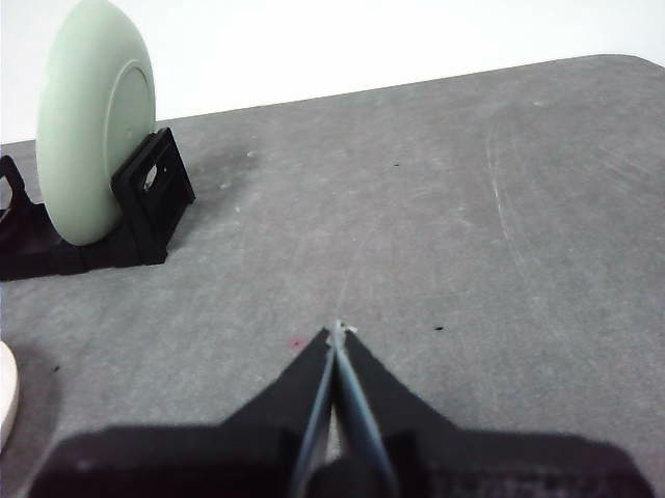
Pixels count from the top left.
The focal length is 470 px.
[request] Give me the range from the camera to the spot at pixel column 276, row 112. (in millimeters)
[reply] 685 mm, roughly.
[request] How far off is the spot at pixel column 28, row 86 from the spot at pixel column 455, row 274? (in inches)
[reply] 28.2 in
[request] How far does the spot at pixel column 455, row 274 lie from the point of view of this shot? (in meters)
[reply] About 0.327 m.
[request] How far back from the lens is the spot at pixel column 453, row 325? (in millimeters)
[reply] I'd estimate 288 mm.
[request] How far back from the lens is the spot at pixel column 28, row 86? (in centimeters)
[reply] I'd estimate 70.5 cm.
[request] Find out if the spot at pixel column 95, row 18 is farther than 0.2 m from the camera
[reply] yes
